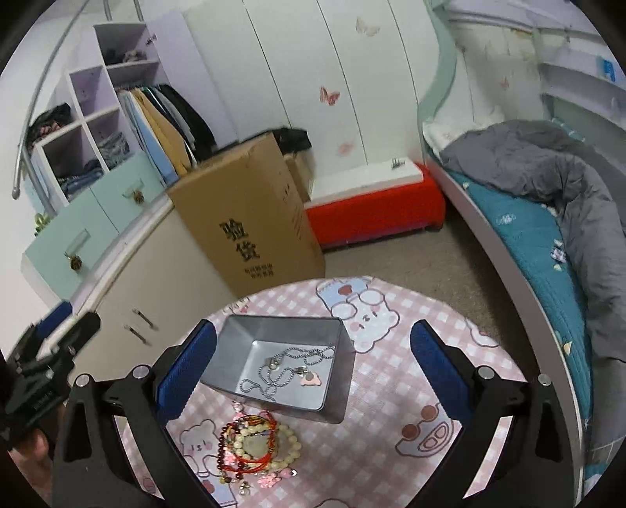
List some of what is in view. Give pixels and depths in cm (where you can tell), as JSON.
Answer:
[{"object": "grey metal tin", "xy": [337, 344], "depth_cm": 20.2}, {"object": "tall cardboard box", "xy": [250, 219], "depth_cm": 93.0}, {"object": "grey duvet", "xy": [548, 172]}, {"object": "pink checked cloth", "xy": [391, 422], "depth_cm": 18.3}, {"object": "red bench", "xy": [376, 211], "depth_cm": 125.2}, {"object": "silver chain", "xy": [285, 374]}]

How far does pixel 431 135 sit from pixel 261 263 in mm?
1160

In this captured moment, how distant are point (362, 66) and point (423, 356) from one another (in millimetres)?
1469

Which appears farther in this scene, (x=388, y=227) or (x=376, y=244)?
(x=376, y=244)

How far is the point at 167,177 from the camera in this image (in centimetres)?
95.0

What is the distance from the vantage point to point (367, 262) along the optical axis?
1.347m

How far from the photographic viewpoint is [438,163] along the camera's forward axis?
113.2cm

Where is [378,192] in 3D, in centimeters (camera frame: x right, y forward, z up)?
(34.9, 120.8, 32.6)

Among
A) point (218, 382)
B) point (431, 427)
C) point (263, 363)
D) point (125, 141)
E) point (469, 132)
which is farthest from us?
point (469, 132)

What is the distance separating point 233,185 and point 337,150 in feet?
2.705

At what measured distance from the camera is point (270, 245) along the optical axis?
1.020 meters

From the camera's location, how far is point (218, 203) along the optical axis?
34.68 inches

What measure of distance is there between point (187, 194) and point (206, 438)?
877 millimetres

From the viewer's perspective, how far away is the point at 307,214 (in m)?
1.286

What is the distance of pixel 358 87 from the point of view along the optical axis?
1125 mm

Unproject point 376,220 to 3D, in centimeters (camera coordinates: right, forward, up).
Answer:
(35.2, 128.9, 18.7)

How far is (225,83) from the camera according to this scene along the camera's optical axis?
1.115 m

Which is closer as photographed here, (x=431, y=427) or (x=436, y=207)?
(x=431, y=427)
